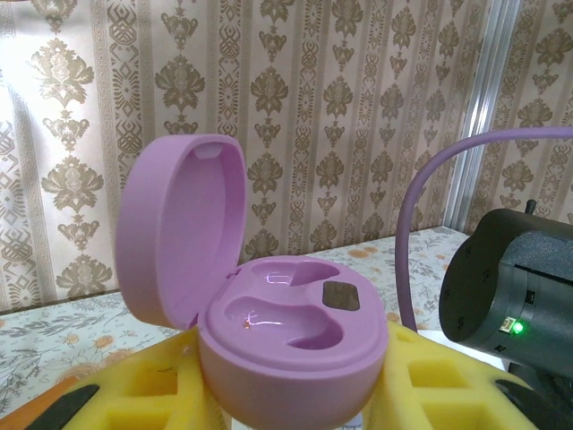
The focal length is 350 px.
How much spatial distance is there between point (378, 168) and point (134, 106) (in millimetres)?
486

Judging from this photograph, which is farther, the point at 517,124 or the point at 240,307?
the point at 517,124

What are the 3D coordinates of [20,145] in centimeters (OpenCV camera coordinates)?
(-32.0, -8.3, 40.9)

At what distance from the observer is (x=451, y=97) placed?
798mm

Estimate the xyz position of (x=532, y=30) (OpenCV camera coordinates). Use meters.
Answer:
(0.522, -0.397, 0.742)

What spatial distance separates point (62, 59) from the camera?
15.97 inches

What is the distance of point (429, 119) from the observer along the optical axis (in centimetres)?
78.1

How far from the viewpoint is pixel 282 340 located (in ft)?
0.228

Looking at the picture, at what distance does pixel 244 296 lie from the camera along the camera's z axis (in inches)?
3.00

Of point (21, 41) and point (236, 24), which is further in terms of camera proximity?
point (236, 24)

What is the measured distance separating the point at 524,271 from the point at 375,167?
0.605 metres

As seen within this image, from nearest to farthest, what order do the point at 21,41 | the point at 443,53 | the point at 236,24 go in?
the point at 21,41 → the point at 236,24 → the point at 443,53

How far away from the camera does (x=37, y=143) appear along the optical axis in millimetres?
417

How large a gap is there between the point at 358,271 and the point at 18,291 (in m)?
0.510

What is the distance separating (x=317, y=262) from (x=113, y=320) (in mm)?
431

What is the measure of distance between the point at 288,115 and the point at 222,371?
0.563m

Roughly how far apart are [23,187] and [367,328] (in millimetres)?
496

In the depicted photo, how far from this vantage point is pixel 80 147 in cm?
44.2

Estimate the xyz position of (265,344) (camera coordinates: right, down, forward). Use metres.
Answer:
(-0.004, 0.022, 0.060)

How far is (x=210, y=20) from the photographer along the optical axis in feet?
1.567

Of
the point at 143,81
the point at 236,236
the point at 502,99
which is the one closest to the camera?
the point at 236,236

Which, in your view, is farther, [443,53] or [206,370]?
[443,53]

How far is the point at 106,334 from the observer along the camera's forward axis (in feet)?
1.369
